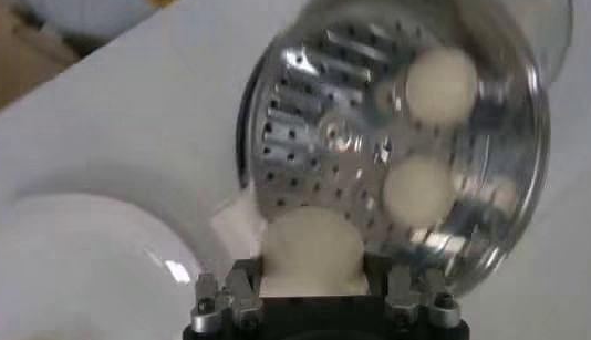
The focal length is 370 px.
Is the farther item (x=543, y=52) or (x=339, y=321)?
(x=543, y=52)

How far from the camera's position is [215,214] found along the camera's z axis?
19.62 inches

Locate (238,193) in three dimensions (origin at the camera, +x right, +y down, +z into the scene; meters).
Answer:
(-0.078, 0.032, 0.504)

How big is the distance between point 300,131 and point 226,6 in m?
0.23

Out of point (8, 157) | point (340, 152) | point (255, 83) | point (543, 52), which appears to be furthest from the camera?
point (543, 52)

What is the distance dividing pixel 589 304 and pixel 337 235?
707 millimetres

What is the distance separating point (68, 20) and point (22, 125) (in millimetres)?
584

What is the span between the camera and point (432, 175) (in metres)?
0.37

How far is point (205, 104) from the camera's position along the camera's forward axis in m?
0.48

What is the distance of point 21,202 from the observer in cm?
41.6

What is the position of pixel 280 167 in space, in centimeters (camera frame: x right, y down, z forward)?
(-1.5, -0.2, 36.3)

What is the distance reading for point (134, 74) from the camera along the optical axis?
46.1 cm

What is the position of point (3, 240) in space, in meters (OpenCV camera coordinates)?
(-0.340, 0.083, 0.427)

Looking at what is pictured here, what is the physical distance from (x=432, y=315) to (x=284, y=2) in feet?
1.50

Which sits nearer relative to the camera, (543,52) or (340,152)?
(340,152)

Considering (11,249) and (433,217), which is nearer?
(433,217)

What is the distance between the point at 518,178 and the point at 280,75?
264 millimetres

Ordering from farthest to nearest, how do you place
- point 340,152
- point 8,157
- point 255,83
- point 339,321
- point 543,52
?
point 543,52 > point 8,157 > point 340,152 > point 255,83 > point 339,321

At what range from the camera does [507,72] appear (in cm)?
35.4

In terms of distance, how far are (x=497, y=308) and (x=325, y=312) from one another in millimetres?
563

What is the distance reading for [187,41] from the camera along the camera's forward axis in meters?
0.47

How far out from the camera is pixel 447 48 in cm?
37.1

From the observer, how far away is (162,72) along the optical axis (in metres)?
0.47
